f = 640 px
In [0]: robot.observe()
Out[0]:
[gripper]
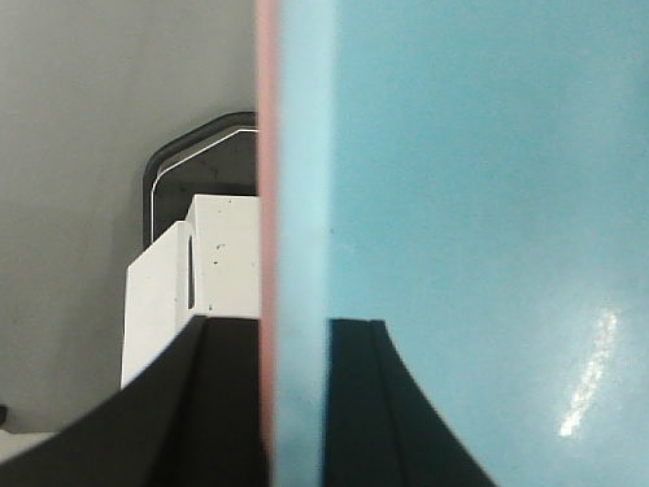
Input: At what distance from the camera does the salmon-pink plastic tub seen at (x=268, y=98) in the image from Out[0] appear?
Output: 7.9 cm.
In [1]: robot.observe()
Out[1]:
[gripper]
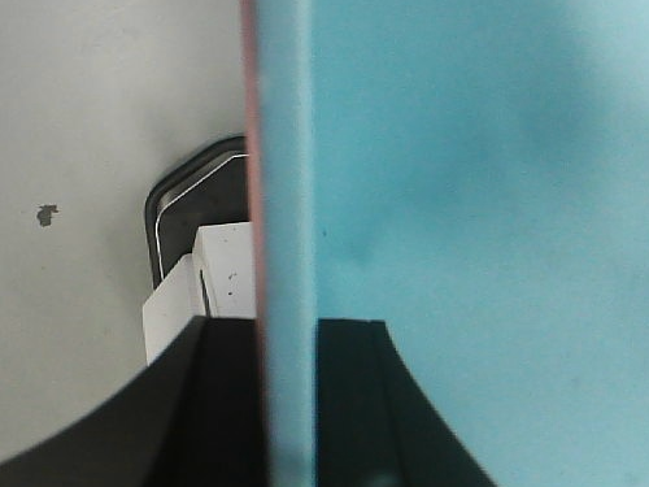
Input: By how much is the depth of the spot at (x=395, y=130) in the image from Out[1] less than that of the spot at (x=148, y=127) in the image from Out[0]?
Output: 81.9 cm.
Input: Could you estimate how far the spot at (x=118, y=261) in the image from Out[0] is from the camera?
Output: 102.5 cm.
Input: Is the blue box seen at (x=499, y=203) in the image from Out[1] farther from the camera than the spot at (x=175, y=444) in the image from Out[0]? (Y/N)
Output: Y.
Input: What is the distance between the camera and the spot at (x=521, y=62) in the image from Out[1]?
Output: 16.5 cm.
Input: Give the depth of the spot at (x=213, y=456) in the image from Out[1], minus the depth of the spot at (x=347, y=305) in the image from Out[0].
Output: -10.7 cm.
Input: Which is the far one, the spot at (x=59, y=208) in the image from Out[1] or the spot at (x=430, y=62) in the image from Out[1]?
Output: The spot at (x=59, y=208) in the image from Out[1].
